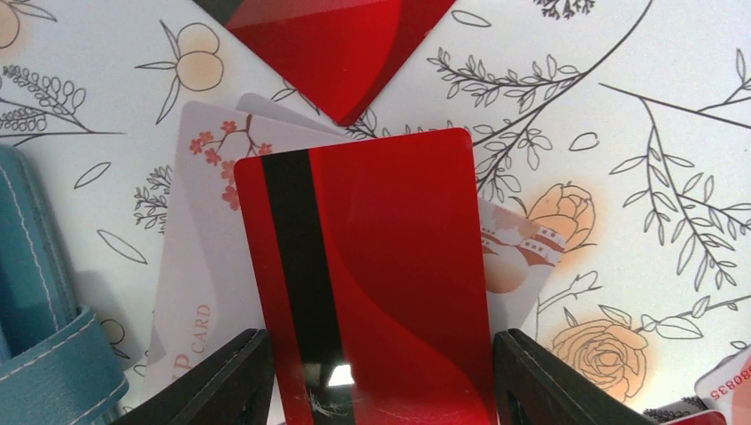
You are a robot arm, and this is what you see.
Question: Looking at this frame, should the TCP go left to align with the card holder at (64, 382)? Write 1 for yes and 0 for no.
Answer: 1

Question: Before grasping the red card at (358, 208), what lateral and vertical alignment move is needed? Reply in plain English.
Answer: Roughly 0.6cm to the left and 3.6cm up.

Question: Distance the end effector must still advance to draw even with the red card at (358, 208)? Reply in plain English.
Answer: Close to 0.6cm.

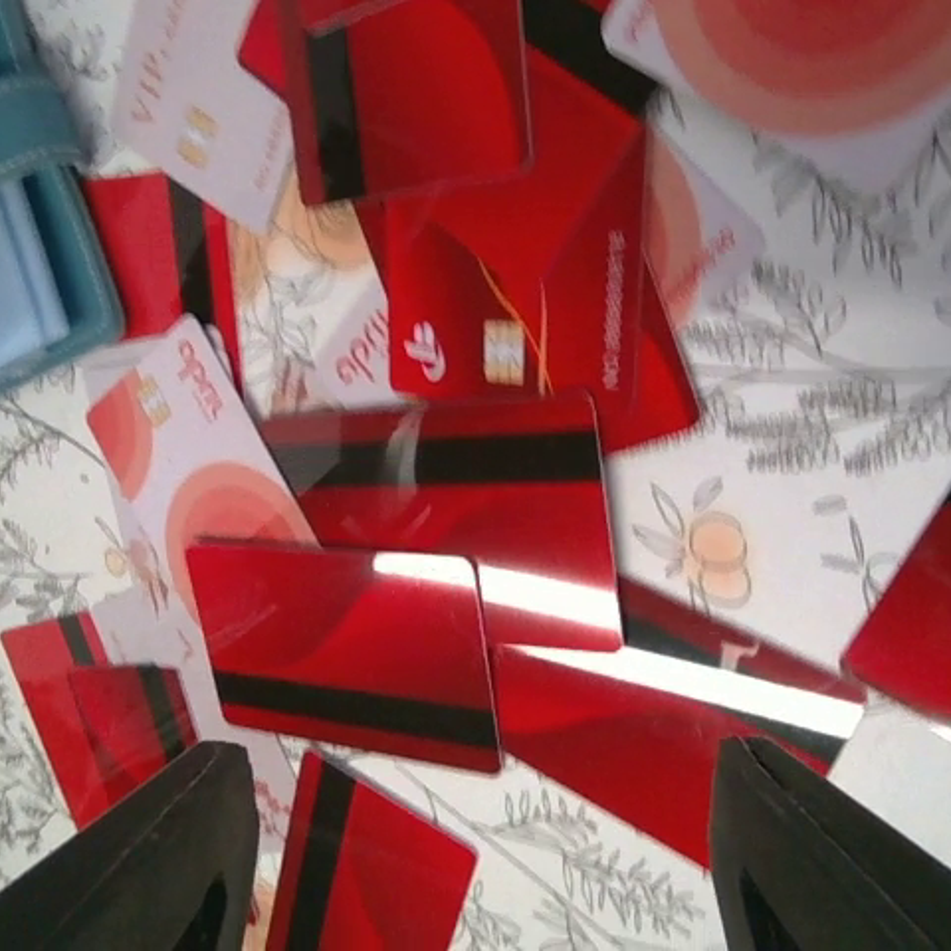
Question: Looking at this frame, should the TCP go left to align with the red card at (375, 876)? Write 1 for yes and 0 for no.
Answer: 1

Question: Distance the end effector must still advance to draw even with the red card at (375, 876)? Reply in plain English.
Answer: Close to 8.6cm.

